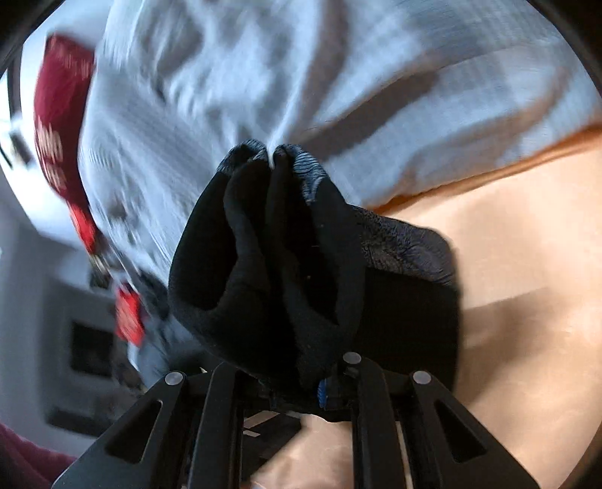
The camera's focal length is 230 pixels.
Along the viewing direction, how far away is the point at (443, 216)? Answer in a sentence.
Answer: The point at (443, 216) sits 209mm from the camera.
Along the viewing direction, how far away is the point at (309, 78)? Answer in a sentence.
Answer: The point at (309, 78) sits 150mm from the camera.
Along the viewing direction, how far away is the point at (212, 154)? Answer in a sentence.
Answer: The point at (212, 154) sits 286mm from the camera.
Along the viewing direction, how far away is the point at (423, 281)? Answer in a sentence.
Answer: The point at (423, 281) sits 166mm from the camera.
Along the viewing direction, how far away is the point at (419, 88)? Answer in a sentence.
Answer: The point at (419, 88) sits 129mm from the camera.
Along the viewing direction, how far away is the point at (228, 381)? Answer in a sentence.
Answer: The point at (228, 381) sits 64mm from the camera.
